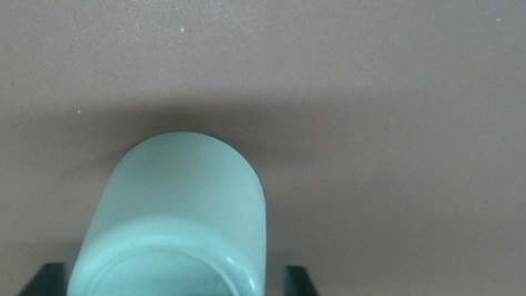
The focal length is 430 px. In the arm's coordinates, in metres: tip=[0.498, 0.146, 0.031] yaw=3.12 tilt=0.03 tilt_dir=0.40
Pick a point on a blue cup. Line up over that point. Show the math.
Blue cup: pixel (166, 289)
Spot straight below the gripper: (179, 280)
Gap right in the image ~ 0.001 m
Gap up in the image ~ 0.022 m (measured in the arm's xy plane; from this camera angle, the point appears below the landing spot)
Image right, in the arm's axes = (cos(yaw), sin(yaw)) = (cos(3.12), sin(3.12)) = (-1.000, 0.022)
Image up, in the arm's axes = (-sin(yaw), cos(yaw)) = (-0.022, -1.000)
Move = gap right * image right + gap up * image up = 0.001 * (-1.000, 0.022) + 0.022 * (-0.022, -1.000) = (-0.001, -0.022) m
Goal = tip + move = (0.498, 0.146) + (-0.001, -0.022) = (0.497, 0.124) m
Length of the move = sqrt((-0.001)**2 + (-0.022)**2) = 0.022 m
Lined up to begin with (within 0.02 m)? 0.022 >= 0.02, so no
